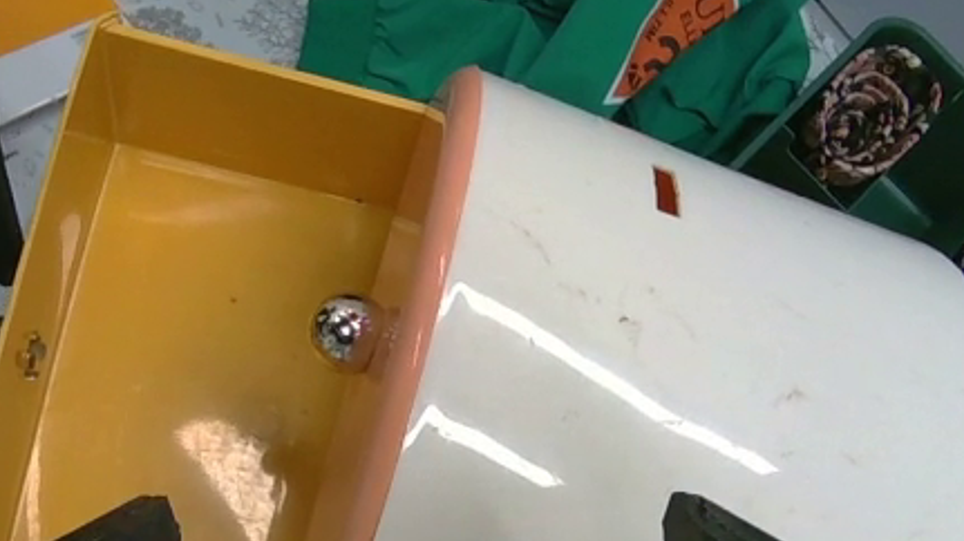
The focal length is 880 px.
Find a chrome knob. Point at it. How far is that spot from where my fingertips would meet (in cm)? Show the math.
Where the fingertips would meet: at (417, 516), depth ≈ 14.9 cm
Chrome knob: at (347, 327), depth ≈ 23.8 cm
Forward = object depth - fingertip depth = 23.8 - 14.9 = 8.9 cm
Right of the fingertips ≈ -2.0 cm
Down from the fingertips ≈ -4.0 cm
Straight-line distance = sqrt(forward^2 + right^2 + down^2) = sqrt(8.9^2 + (-2.0)^2 + (-4.0)^2) = 10.0 cm
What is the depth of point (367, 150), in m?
0.33
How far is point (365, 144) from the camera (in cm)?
32.7
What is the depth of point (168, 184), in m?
0.34
